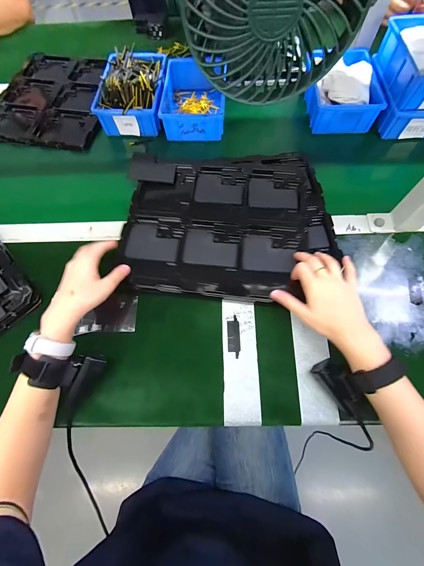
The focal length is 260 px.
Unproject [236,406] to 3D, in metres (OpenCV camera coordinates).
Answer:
(0.035, 0.175, 0.364)

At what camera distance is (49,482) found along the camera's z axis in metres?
0.882

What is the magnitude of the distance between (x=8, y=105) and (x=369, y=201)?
0.956 metres

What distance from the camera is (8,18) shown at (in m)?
0.761

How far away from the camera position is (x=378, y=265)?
0.437 metres

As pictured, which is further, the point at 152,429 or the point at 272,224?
the point at 152,429

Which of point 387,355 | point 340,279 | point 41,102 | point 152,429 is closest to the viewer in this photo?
point 387,355

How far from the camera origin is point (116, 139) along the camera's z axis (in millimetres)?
605

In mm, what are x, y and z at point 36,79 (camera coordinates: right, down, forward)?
(-470, -544, 684)

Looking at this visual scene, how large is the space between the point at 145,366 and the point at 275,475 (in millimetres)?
320

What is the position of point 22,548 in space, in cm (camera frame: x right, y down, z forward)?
(-19.1, 26.8, 25.8)

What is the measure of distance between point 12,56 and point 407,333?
1.237 metres

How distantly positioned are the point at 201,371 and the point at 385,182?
0.655 m

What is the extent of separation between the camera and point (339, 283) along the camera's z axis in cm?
36.3

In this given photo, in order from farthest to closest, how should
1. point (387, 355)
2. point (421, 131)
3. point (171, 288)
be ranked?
point (421, 131), point (171, 288), point (387, 355)

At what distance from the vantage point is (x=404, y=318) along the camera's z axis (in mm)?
408

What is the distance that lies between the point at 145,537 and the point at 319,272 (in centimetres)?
43.7

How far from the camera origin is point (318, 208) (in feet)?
1.557

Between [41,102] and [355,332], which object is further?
[41,102]

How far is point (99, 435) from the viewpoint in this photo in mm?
1121

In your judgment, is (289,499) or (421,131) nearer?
(289,499)

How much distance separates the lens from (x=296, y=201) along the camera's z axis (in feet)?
1.559

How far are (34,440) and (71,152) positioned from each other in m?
0.562
